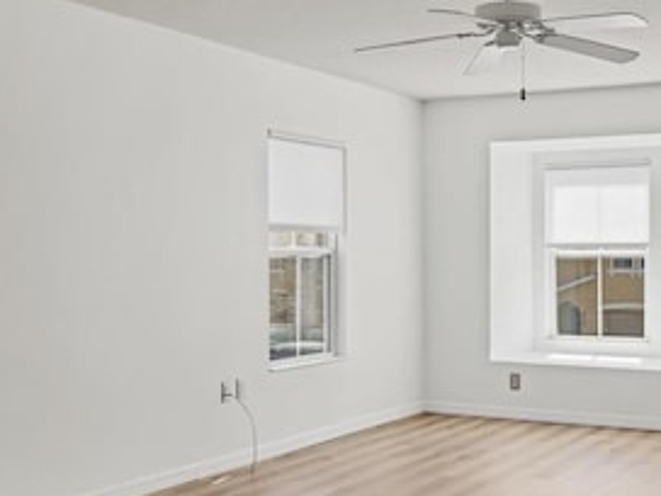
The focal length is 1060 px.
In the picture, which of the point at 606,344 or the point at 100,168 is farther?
the point at 606,344

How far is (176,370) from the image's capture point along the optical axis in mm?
5830

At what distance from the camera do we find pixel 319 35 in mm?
5842

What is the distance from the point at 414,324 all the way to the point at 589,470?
2.40 meters

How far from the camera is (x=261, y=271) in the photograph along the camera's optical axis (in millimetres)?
6467

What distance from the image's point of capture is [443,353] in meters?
8.19

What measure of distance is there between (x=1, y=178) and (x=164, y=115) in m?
1.15

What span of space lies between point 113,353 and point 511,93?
3.79 m

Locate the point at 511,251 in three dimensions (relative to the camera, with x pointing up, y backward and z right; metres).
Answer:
(-0.03, -8.23, 1.42)

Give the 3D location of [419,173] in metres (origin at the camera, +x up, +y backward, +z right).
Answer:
(0.58, -8.26, 0.69)

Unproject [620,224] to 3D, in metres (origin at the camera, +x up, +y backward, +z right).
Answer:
(0.18, -7.97, 2.21)

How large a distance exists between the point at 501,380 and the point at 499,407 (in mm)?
204

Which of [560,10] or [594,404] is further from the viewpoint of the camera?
[594,404]

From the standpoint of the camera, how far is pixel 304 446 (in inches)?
268

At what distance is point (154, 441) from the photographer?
5691mm

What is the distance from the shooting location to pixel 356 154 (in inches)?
293

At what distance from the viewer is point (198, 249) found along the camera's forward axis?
600 cm

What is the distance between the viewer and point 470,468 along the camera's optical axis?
20.2ft

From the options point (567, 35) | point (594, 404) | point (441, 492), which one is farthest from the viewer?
point (594, 404)

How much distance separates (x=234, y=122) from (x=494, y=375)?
2997 millimetres

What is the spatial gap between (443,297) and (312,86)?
213 cm

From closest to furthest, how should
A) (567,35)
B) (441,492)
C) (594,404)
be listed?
(567,35)
(441,492)
(594,404)

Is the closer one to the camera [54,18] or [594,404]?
[54,18]
